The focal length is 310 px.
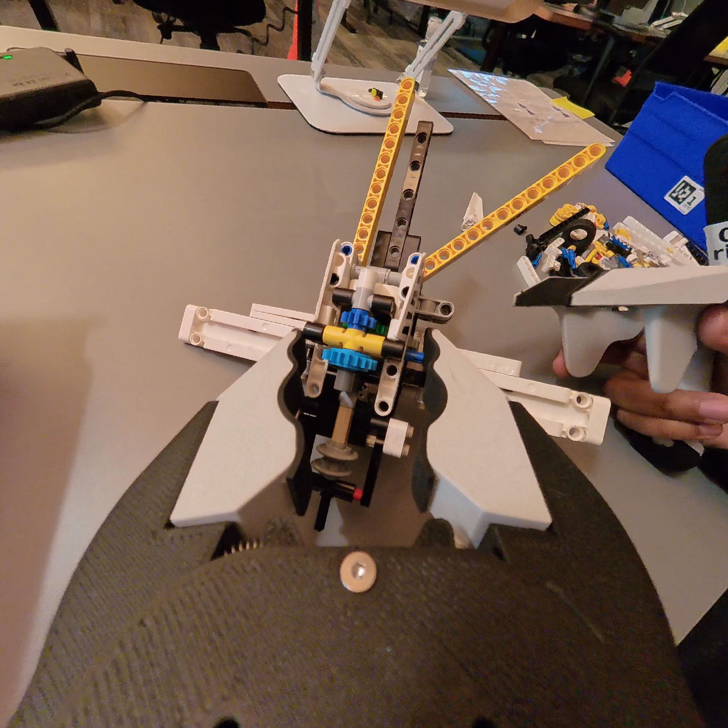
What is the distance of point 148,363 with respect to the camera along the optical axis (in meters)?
0.178

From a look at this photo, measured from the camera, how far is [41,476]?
140 millimetres

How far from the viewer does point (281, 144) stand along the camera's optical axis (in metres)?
0.342

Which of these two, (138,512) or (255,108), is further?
(255,108)

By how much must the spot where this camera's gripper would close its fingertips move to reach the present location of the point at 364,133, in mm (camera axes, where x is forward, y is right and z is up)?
(242, 0, 283)

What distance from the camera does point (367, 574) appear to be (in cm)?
5.2

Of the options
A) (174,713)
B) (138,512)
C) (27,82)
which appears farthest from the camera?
(27,82)

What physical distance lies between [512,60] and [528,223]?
267.8 centimetres

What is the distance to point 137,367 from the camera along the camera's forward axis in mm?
176

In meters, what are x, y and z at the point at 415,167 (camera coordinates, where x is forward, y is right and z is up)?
(0.157, 0.026, 0.101)

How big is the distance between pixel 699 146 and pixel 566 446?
473mm

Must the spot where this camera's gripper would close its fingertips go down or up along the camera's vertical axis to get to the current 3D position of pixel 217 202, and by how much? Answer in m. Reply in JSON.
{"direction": "up", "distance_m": 0.127}

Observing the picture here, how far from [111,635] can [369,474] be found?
9.6 centimetres

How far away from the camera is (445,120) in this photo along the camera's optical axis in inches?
18.21

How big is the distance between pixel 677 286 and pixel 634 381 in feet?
0.315

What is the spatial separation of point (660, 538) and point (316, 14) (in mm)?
2515

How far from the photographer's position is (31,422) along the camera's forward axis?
15.0 centimetres

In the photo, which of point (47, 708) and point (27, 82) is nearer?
point (47, 708)

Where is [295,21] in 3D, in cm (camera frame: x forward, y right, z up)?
(176.9, -39.6, 198.2)

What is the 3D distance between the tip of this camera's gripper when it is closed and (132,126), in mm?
353

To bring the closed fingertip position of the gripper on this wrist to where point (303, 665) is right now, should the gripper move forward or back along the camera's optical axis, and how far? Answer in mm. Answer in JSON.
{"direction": "back", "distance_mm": 112}

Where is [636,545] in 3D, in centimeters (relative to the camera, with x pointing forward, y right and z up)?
(17.7, 15.8, -10.5)

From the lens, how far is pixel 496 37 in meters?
1.883

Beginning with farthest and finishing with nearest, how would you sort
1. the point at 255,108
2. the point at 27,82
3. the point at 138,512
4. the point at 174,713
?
the point at 255,108, the point at 27,82, the point at 138,512, the point at 174,713

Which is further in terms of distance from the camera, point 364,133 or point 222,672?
point 364,133

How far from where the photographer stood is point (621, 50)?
6.176 ft
